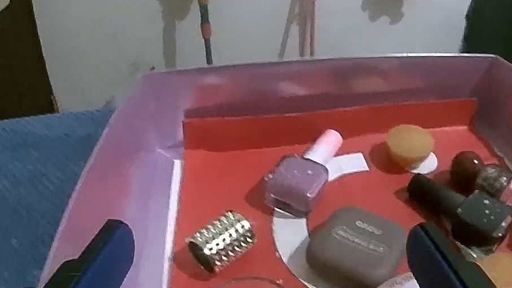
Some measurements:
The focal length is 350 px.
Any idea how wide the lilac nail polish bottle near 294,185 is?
Approximately 3.3 centimetres.
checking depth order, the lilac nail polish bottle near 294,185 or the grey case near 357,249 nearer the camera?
The grey case is in front.
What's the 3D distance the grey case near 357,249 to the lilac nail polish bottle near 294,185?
Approximately 6.0 centimetres.
